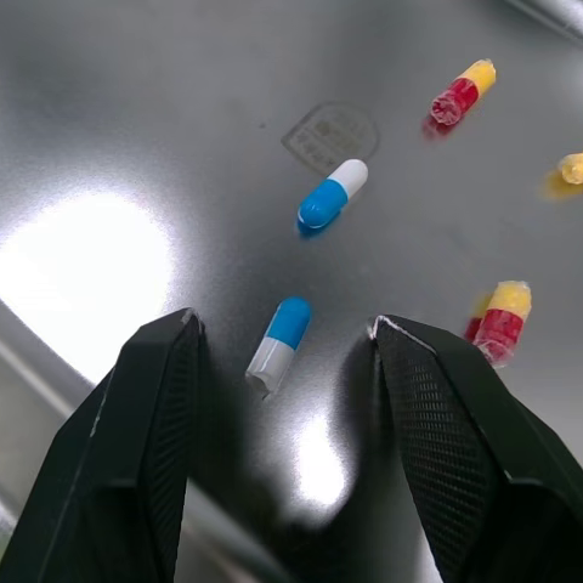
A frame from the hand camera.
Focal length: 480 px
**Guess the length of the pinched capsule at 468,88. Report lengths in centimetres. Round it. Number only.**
2

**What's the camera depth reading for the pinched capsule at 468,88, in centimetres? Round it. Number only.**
12

